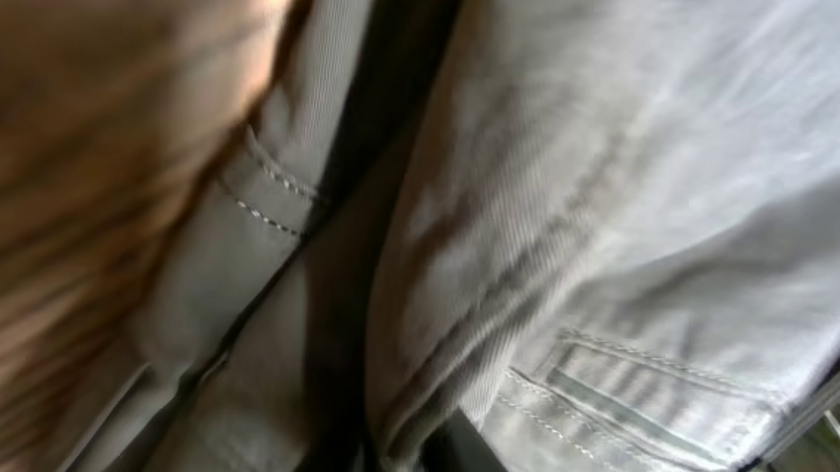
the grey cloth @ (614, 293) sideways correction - 6 centimeters to the right
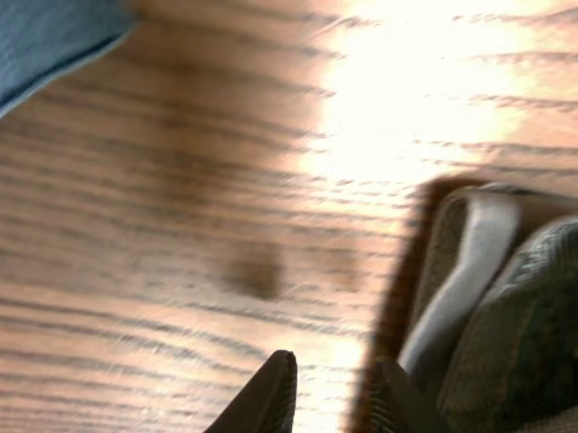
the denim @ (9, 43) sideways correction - 6 centimeters to the left
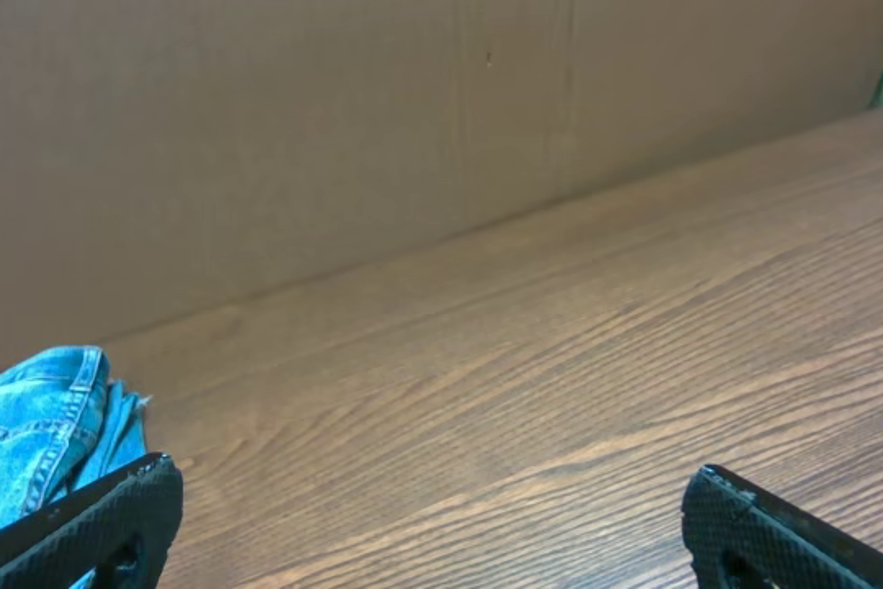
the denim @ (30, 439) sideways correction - 26 centimeters to the left
